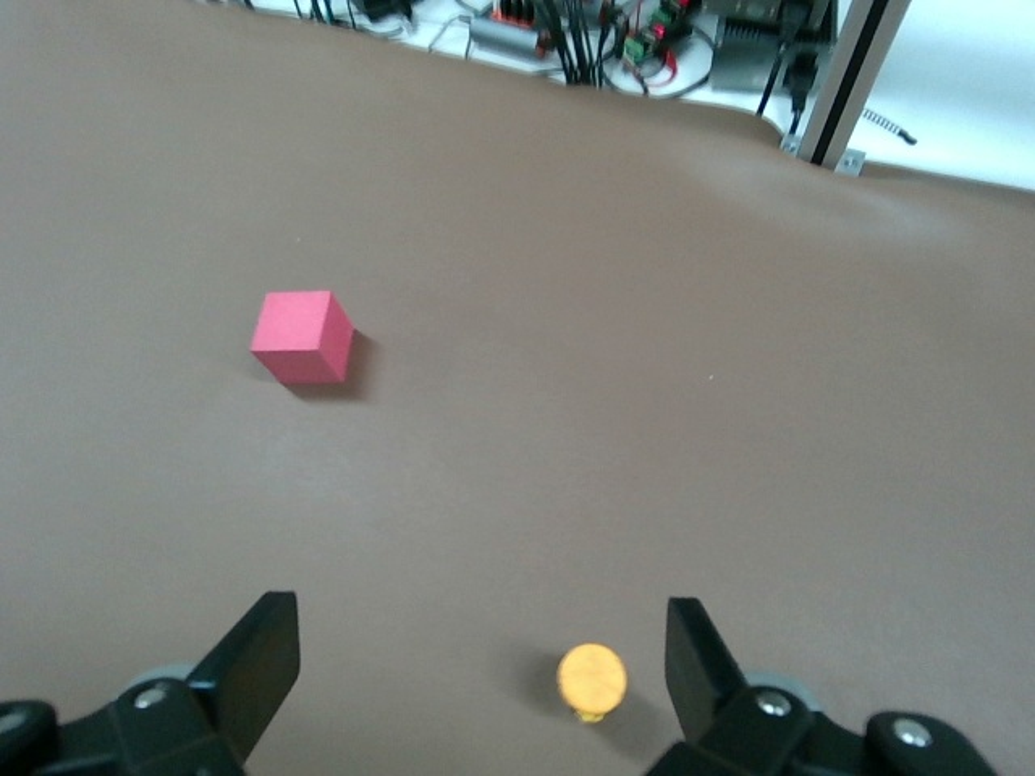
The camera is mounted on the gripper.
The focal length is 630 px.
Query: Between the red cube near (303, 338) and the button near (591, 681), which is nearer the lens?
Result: The button is closest.
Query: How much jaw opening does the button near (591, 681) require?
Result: 40 millimeters
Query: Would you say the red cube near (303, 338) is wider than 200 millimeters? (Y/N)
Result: N.
